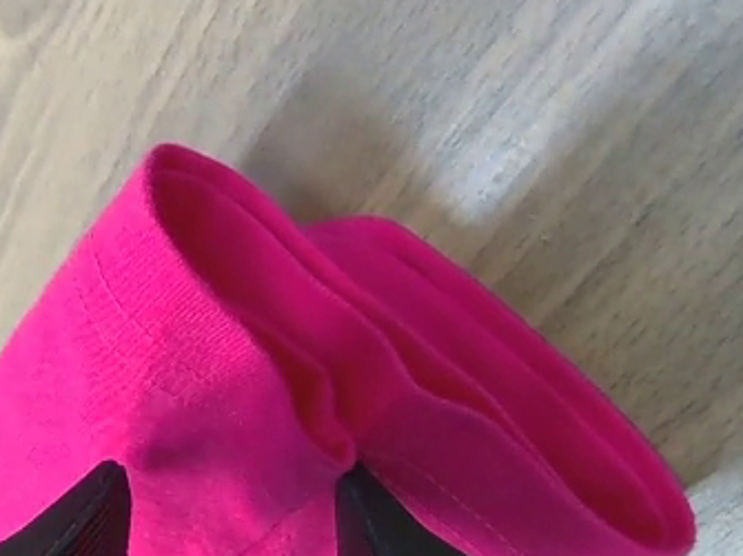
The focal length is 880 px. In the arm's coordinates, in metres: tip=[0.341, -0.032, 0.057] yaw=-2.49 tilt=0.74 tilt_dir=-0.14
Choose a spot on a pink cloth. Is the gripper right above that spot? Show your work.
Pink cloth: at (227, 351)
Spot straight below the gripper: (237, 476)
Offset right in the image ≈ 0.001 m
Offset up in the image ≈ 0.024 m
Image right, in the arm's axes = (cos(yaw), sin(yaw)) = (cos(-2.49), sin(-2.49)) = (-0.795, -0.606)
Image up, in the arm's axes = (-sin(yaw), cos(yaw)) = (0.606, -0.795)
Move = offset right × image right + offset up × image up = 0.001 × (-0.795, -0.606) + 0.024 × (0.606, -0.795) = (0.014, -0.020) m
Target = tip + move = (0.341, -0.032) + (0.014, -0.020) = (0.355, -0.052) m
Distance to move = √(0.014² + (-0.020)²) = 0.024 m
Lined up (within 0.02 m)? 0.024 ≥ 0.02, so no
